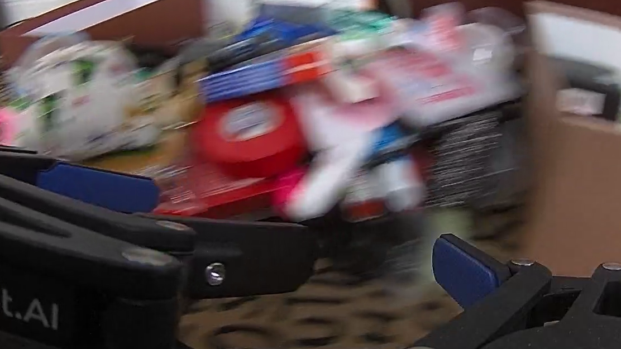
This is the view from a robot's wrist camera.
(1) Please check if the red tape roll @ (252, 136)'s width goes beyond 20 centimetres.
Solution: No.
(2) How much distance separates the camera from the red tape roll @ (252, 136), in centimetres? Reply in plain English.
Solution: Along the camera's viewing axis, the red tape roll @ (252, 136) is 28 centimetres out.
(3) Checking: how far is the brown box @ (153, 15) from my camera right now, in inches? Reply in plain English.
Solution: Along the camera's viewing axis, the brown box @ (153, 15) is 21 inches out.
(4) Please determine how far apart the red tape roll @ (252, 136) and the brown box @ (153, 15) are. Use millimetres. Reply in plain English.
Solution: The Euclidean distance from the red tape roll @ (252, 136) to the brown box @ (153, 15) measures 355 millimetres.
